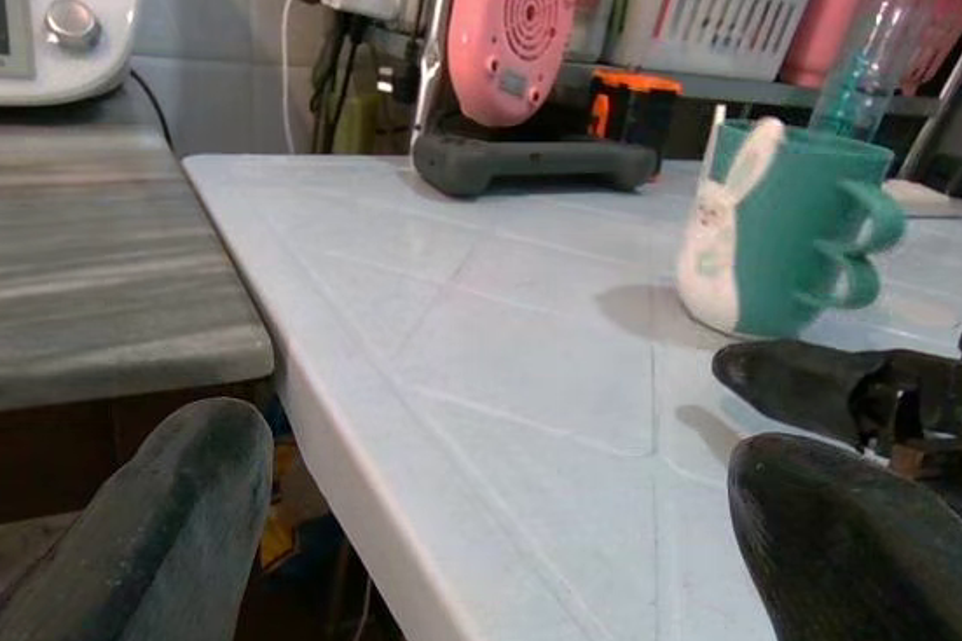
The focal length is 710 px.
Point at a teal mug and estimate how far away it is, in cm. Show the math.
Pixel: (791, 212)
Edge pixels: (695, 211), (866, 255)
Span in pixels = √((866 − 695)² + (255 − 211)²) = 177 px
True span ≈ 8.0 cm
Distance from the camera = focal length × true span / span in pixels = 710 × 8.0 / 177 = 32.1 cm
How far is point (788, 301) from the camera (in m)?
0.337
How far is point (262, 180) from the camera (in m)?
0.509
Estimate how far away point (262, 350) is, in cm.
29.3
